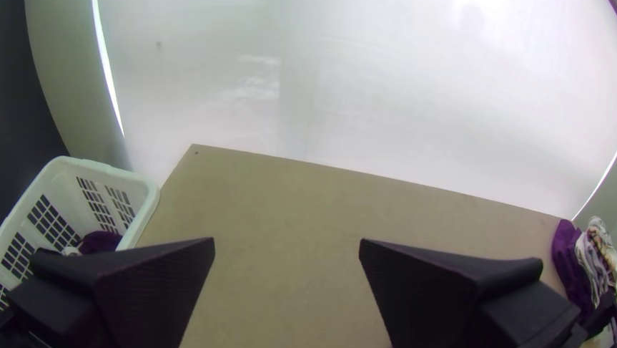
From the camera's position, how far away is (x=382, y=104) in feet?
1.602

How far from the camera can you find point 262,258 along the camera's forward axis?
31.3 cm

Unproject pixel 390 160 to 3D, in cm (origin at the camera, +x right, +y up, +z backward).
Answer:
(19.8, 3.4, -57.6)

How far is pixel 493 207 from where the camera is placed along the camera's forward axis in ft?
1.476

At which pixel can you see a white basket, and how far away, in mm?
(106,170), 369 mm

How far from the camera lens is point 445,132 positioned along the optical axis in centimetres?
50.1

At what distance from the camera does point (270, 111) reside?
0.532 metres

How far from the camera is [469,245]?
1.199 feet

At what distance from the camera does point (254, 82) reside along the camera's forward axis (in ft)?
1.609

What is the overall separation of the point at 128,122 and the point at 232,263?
615mm

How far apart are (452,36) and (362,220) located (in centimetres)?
39.3

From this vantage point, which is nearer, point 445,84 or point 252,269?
point 252,269

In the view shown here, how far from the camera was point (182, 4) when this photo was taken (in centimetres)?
37.3

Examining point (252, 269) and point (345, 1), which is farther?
point (345, 1)

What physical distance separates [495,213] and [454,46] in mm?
363

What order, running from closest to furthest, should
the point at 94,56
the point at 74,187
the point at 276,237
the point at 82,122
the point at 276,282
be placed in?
1. the point at 276,282
2. the point at 276,237
3. the point at 74,187
4. the point at 94,56
5. the point at 82,122

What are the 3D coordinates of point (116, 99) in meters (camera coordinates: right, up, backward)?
(-0.563, 0.232, -0.548)

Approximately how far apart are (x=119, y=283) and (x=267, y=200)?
35.0 cm
